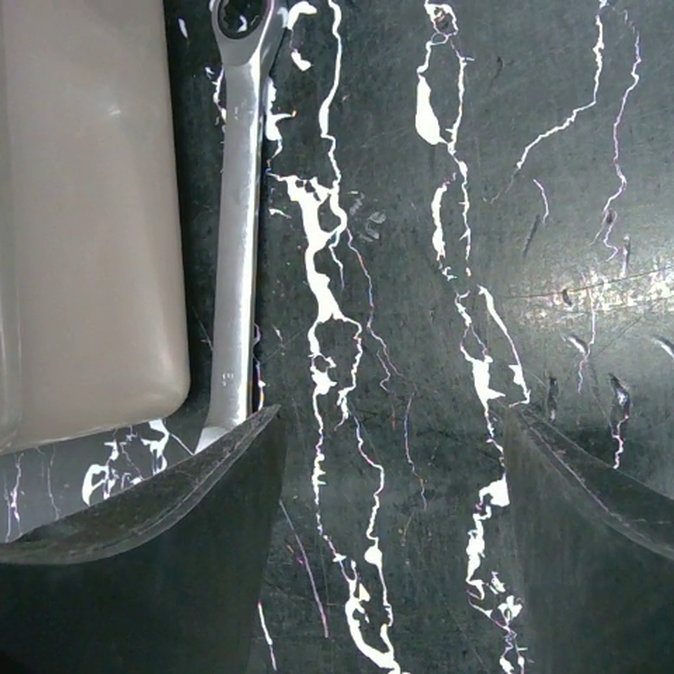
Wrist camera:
Give me the range from the camera to the wrench at (x=247, y=69). Report lengths in inches. Digits only. 10.0
Where does the wrench at (x=247, y=69) sit, left or right, with respect to the gripper? left
